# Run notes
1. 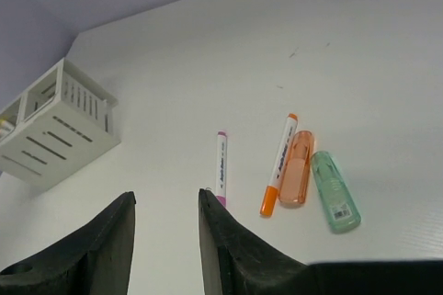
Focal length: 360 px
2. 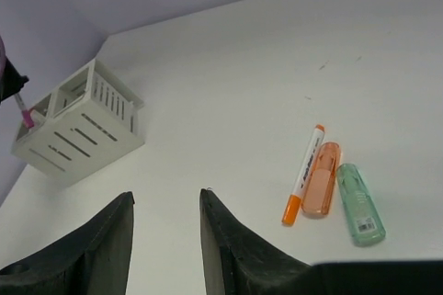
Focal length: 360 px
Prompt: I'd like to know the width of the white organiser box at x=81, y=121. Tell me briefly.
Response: Approximately 21.7 cm.

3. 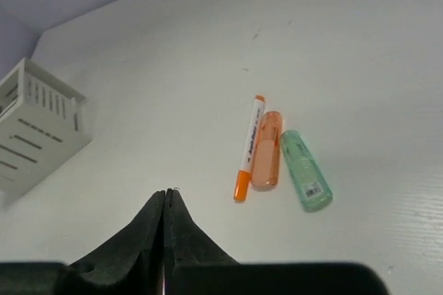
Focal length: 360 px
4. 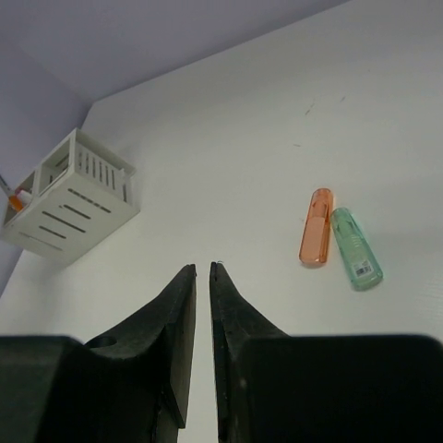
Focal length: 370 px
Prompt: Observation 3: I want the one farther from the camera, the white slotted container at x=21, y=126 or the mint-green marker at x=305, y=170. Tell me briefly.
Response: The white slotted container, by depth.

